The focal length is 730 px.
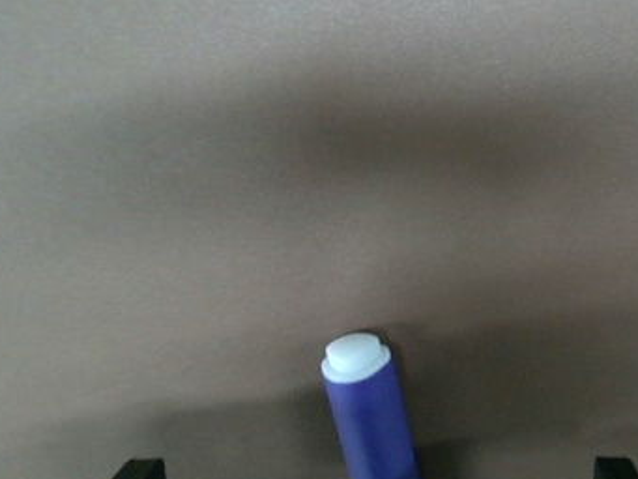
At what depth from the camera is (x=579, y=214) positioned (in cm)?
14.1

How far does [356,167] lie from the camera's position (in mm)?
146

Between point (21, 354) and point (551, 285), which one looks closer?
point (551, 285)

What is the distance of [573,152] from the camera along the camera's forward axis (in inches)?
5.41

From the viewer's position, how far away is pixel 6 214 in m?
0.160

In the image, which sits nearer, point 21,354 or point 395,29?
point 395,29

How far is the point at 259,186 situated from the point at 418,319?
0.043 m

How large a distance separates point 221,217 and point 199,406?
1.75 inches

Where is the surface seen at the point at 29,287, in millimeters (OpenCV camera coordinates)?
(-61, 10, 165)

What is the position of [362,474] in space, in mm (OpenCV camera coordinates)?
(10, 51, 159)

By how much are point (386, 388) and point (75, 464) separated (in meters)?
0.076

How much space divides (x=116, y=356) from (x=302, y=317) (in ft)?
0.138

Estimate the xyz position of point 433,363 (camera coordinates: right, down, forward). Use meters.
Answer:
(0.025, 0.027, 0.157)

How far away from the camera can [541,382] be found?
154 millimetres

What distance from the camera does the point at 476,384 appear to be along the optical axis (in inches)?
6.17

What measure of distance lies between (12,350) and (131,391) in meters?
0.027

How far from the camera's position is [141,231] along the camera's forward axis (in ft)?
0.515

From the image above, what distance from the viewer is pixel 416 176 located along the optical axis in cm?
14.4

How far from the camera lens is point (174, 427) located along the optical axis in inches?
6.72

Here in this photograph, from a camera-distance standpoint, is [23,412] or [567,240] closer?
[567,240]
